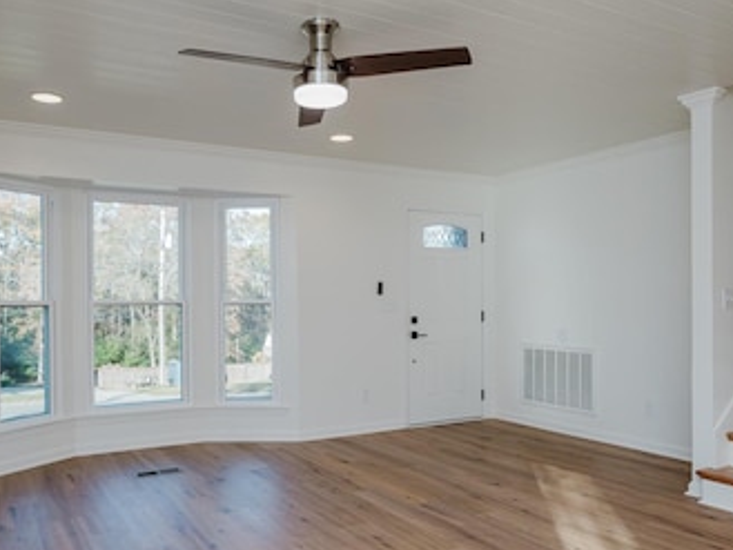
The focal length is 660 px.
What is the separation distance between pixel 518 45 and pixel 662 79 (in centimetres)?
110

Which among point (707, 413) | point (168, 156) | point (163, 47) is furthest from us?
point (168, 156)

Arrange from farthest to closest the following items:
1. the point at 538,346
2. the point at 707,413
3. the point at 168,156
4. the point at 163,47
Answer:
the point at 538,346
the point at 168,156
the point at 707,413
the point at 163,47

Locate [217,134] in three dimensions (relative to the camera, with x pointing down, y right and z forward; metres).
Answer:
(-1.01, -1.10, 4.86)

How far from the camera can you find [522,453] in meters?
5.25

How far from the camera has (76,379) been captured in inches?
191

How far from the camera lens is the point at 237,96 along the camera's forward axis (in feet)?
13.1

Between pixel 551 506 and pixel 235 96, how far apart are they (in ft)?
10.1

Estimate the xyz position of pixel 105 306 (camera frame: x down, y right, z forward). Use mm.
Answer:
(250, -2062, 5033)

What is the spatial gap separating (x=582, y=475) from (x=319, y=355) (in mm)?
2305

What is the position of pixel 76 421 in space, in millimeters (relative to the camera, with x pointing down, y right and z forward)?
(1141, -2252, 4838)

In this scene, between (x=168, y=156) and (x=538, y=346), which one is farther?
(x=538, y=346)

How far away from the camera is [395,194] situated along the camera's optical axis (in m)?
6.23

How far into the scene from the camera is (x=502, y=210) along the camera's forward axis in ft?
22.4

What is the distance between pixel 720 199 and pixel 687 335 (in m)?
1.35

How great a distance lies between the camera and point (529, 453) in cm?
525

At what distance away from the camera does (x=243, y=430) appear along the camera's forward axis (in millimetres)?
5482

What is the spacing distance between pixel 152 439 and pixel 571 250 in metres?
3.98

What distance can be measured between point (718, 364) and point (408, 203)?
9.86 feet

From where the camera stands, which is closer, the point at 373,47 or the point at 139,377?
the point at 373,47

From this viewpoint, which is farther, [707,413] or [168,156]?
[168,156]

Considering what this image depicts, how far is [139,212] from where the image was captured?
207 inches

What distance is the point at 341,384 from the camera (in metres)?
5.82
